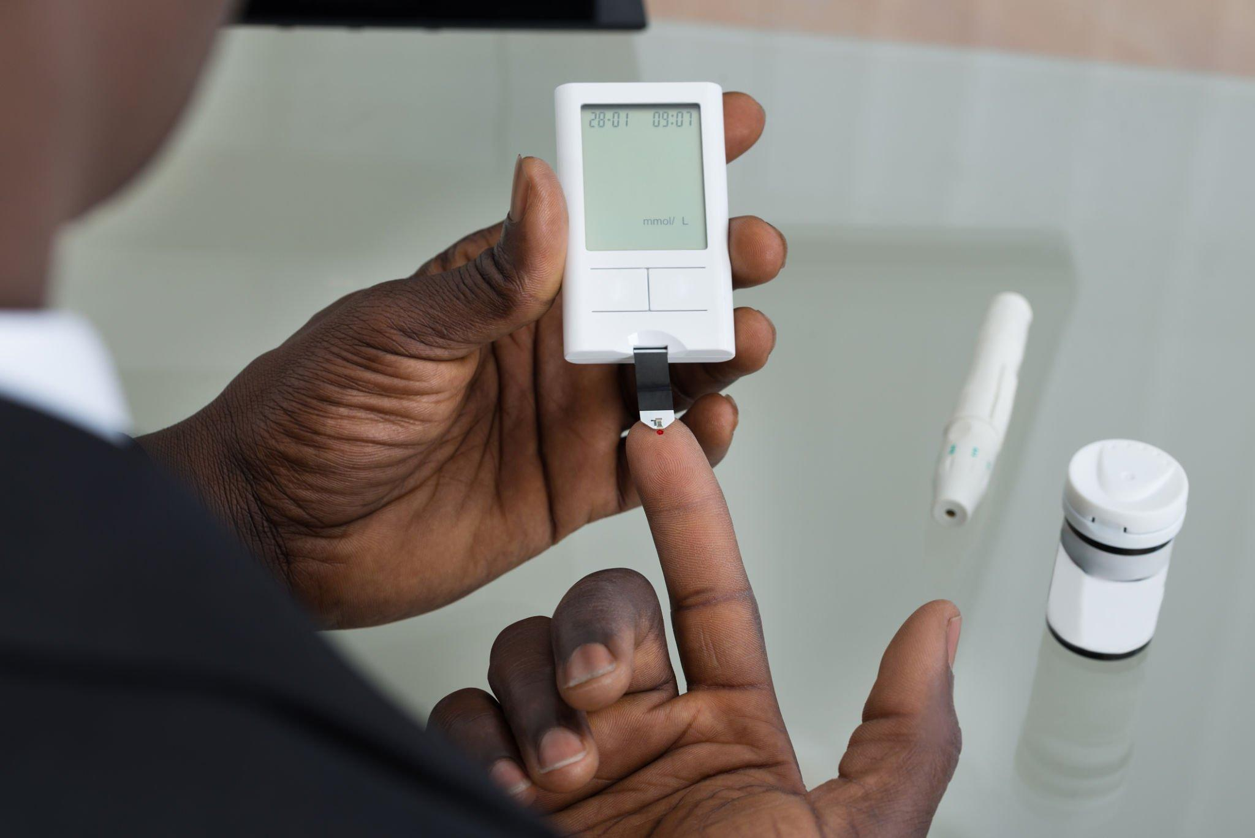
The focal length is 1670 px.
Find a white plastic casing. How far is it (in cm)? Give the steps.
Pixel: (659, 275)
Endpoints: (636, 84), (651, 346)
Span in the image = sqrt((651 - 636)**2 + (346 - 84)**2) = 262 px
Physical span ~ 8.1 cm
Depth = focal length * physical span / span in the image = 1670 * 8.1 / 262 = 51.6 cm
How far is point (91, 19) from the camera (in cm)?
30.7
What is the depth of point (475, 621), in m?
0.583
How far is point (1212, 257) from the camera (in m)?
0.687
